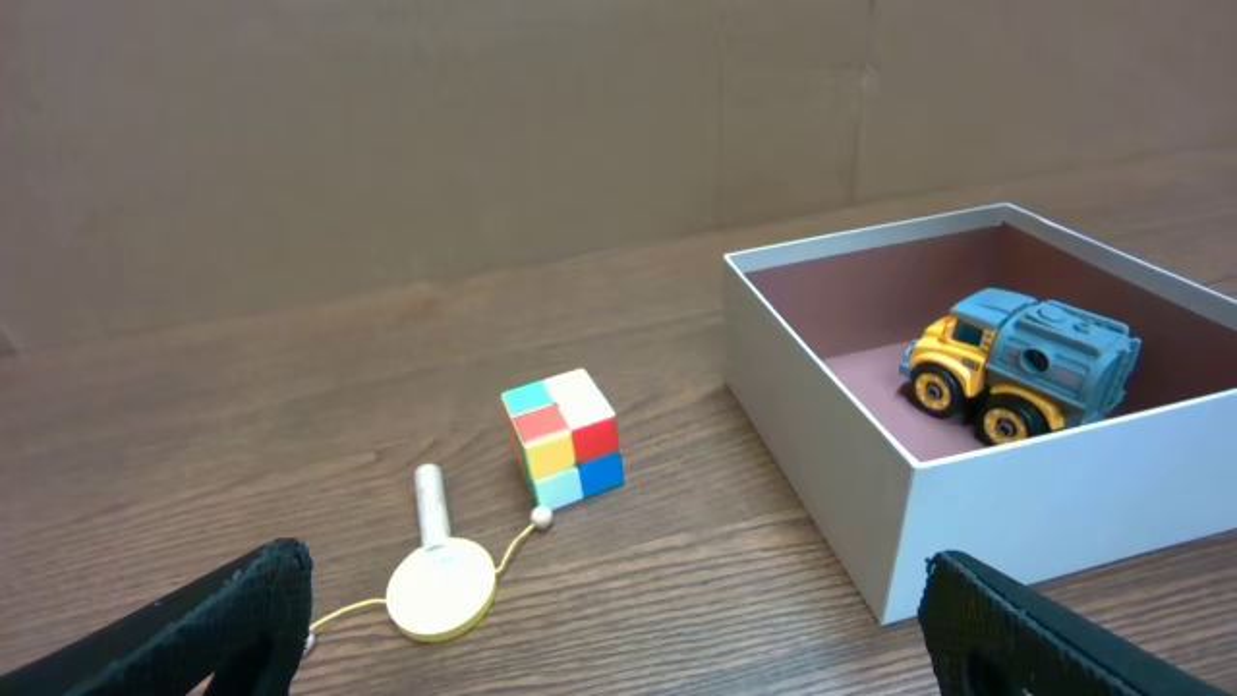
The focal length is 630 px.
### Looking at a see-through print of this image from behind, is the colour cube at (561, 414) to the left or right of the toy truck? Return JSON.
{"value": "right"}

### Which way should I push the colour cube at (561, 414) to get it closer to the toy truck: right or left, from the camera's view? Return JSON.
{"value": "right"}

